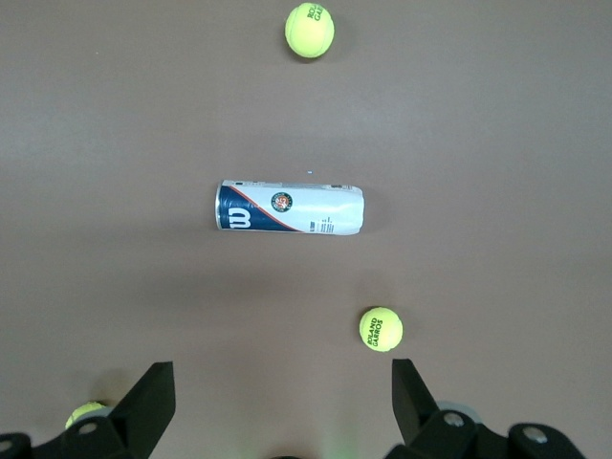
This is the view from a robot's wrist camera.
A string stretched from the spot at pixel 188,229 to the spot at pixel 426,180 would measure 39 cm.
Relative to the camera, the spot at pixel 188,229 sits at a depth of 60 cm.
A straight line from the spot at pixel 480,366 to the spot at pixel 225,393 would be 46 cm long.
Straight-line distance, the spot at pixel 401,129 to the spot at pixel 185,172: 34 cm.
